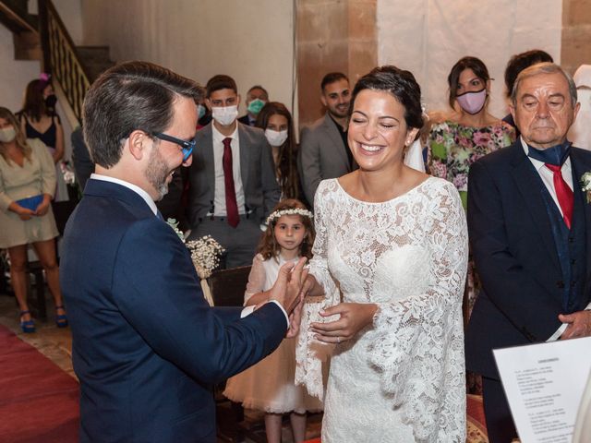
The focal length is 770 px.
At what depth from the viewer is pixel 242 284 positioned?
14.9 feet

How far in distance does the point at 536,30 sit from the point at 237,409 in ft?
13.1

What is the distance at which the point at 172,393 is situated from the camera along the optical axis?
206 centimetres

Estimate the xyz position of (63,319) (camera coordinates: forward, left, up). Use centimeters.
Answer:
(707, 214, -91)

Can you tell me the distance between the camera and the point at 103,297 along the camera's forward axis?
1964mm

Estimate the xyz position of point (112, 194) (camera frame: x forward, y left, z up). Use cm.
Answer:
(203, 49, 7)

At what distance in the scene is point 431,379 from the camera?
2527mm

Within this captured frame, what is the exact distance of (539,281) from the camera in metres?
2.82

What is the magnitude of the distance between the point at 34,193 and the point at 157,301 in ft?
18.2

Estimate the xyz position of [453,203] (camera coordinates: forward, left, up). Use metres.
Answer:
(2.56, -0.53, 0.06)

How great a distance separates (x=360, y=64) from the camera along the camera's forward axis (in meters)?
6.97

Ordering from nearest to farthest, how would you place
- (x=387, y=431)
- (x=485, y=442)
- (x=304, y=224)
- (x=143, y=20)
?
(x=387, y=431)
(x=485, y=442)
(x=304, y=224)
(x=143, y=20)

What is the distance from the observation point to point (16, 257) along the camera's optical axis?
7078 mm

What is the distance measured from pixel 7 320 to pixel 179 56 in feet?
14.3

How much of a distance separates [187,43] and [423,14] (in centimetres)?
377

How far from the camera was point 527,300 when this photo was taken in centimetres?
274

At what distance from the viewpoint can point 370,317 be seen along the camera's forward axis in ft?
7.89

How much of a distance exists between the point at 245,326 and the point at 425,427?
0.79 meters

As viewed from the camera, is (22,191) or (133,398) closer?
(133,398)

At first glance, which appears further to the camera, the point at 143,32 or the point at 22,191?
the point at 143,32

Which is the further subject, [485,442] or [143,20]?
[143,20]

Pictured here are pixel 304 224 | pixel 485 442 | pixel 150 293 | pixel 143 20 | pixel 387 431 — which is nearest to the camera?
pixel 150 293

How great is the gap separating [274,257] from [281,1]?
4252 millimetres
